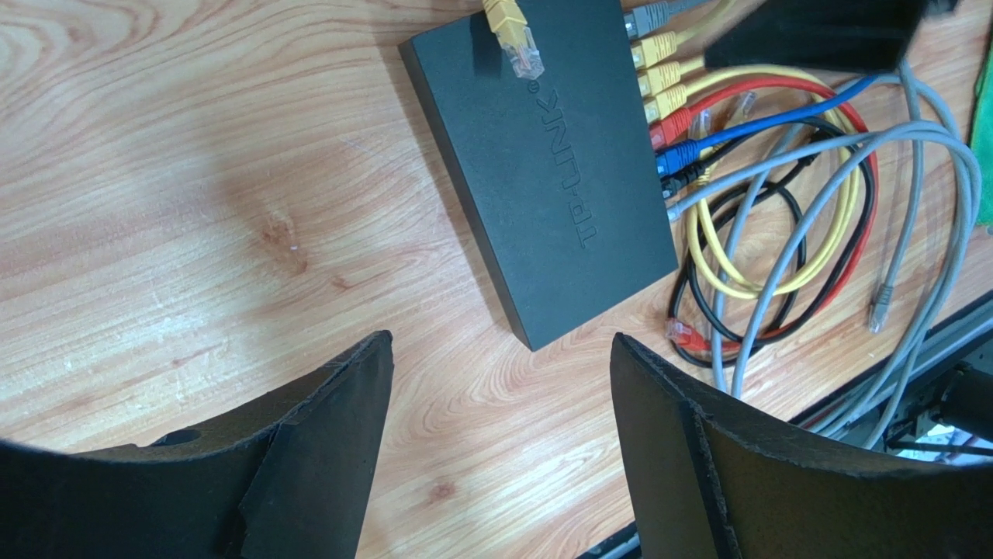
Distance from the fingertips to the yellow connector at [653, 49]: 18.8 cm.
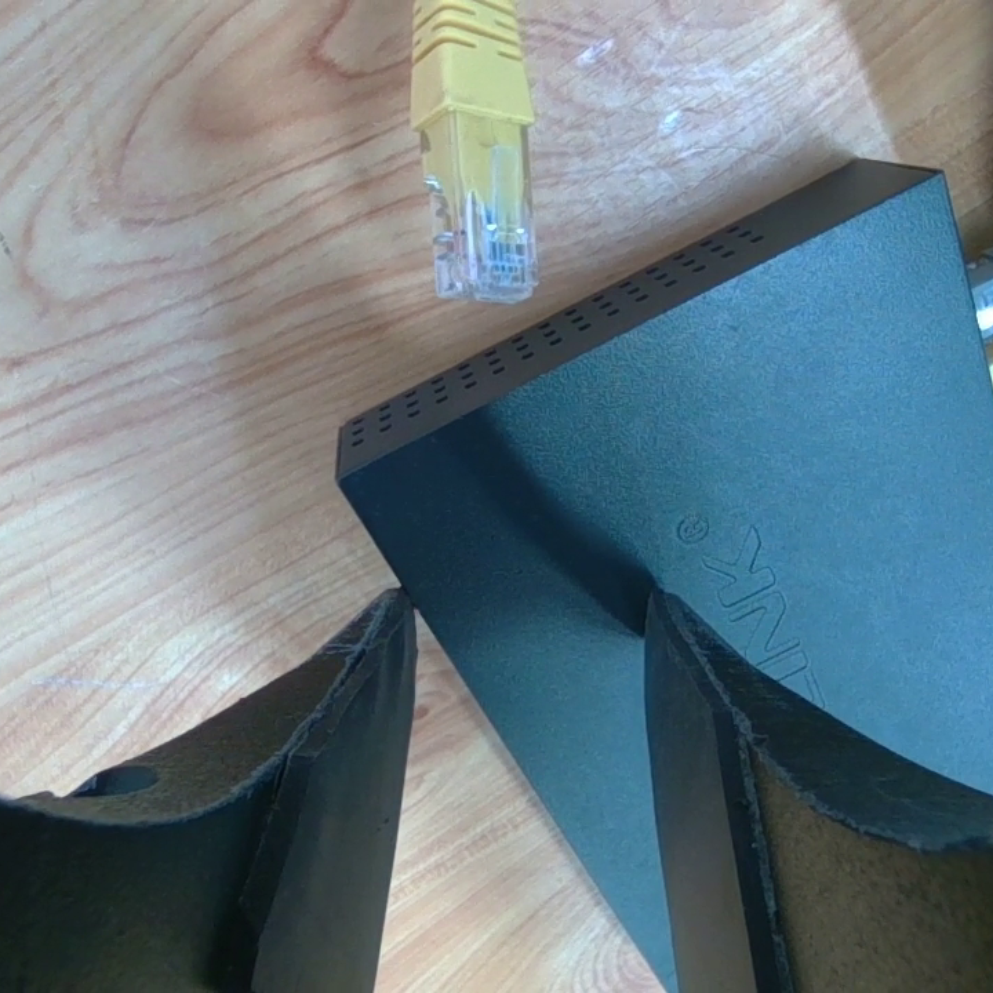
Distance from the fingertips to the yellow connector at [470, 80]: 8.2 cm.
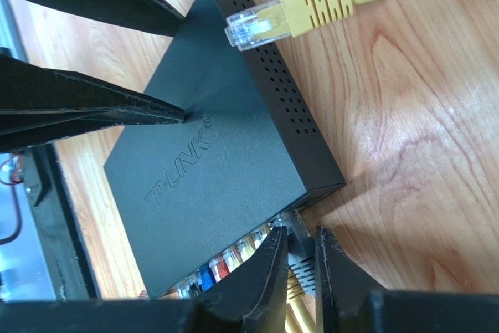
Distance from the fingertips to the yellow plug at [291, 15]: 8.3 cm.
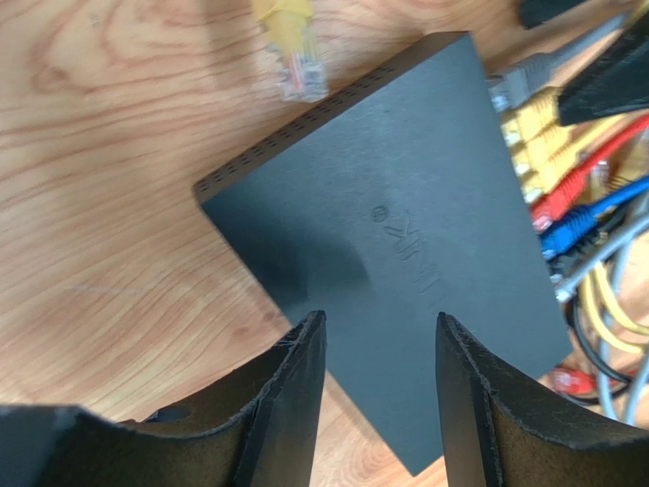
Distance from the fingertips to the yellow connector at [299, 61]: 7.9 cm.
